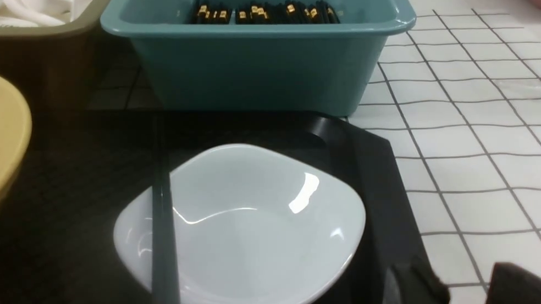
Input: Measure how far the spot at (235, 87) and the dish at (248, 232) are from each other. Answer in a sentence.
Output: The Euclidean distance from the spot at (235, 87) to the dish at (248, 232) measures 135 millimeters.
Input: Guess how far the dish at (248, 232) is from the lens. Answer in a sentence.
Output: The z-distance from the camera to the dish at (248, 232) is 303 millimeters.
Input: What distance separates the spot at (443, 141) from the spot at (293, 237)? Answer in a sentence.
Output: From the spot at (443, 141) to the spot at (293, 237) it is 170 millimeters.
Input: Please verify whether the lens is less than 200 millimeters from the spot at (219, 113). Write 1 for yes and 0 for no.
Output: 0
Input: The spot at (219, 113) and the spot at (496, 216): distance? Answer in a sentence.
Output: The spot at (219, 113) and the spot at (496, 216) are 215 millimeters apart.
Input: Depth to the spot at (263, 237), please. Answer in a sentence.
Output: Along the camera's viewing axis, the spot at (263, 237) is 299 millimeters out.
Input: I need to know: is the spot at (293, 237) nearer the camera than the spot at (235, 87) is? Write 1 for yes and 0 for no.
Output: 1
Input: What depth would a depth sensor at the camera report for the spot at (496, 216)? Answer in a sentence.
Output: Looking through the camera, the spot at (496, 216) is about 327 millimeters away.
